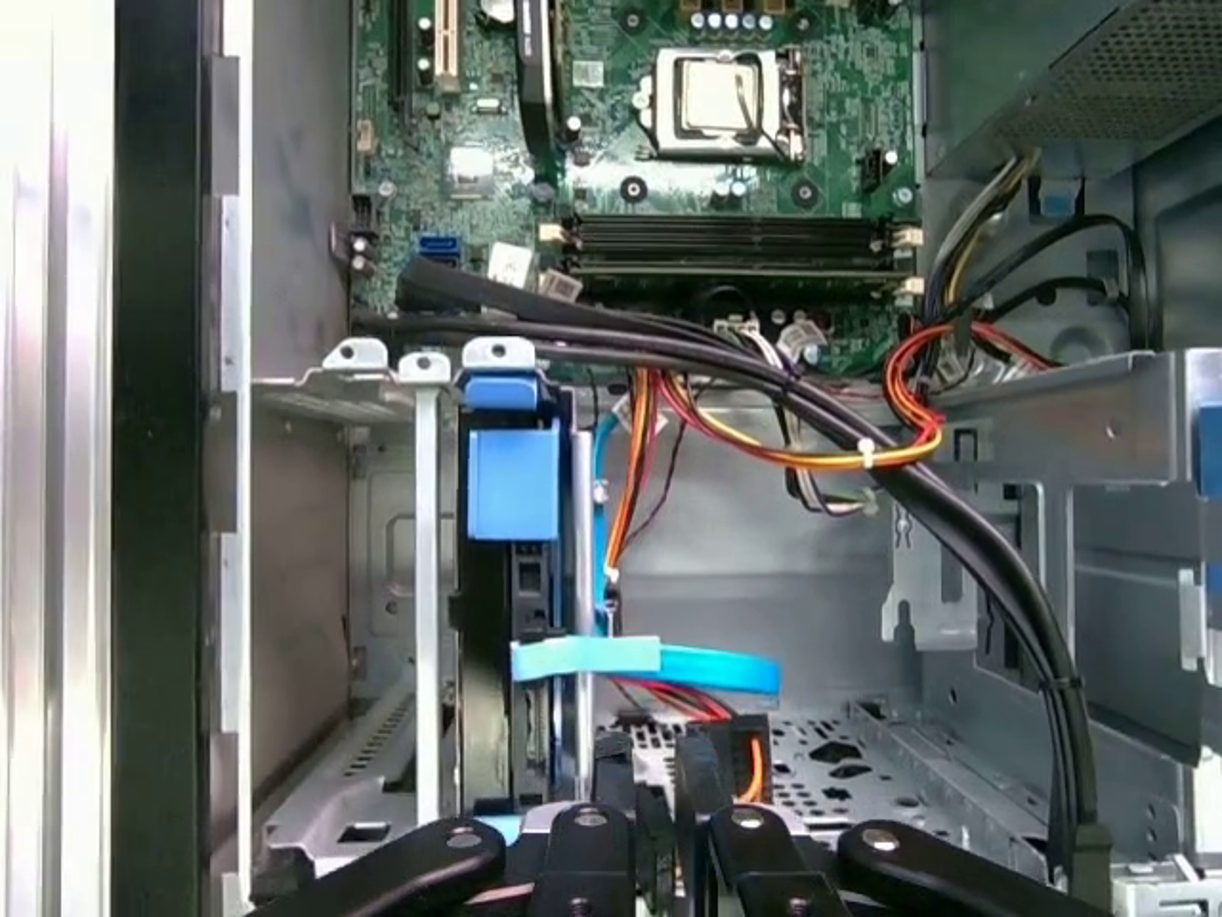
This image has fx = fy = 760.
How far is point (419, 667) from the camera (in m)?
0.182
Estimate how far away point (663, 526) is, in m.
0.339
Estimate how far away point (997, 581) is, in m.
0.223
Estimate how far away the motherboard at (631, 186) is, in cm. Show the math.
Real size ≈ 24.4 cm
Opposite edges: (354, 186), (915, 186)
Size in the image = 915 - 354 = 561 px
Distance from the camera = focal length * real size / size in the image = 760 * 24.4 / 561 = 33.1 cm
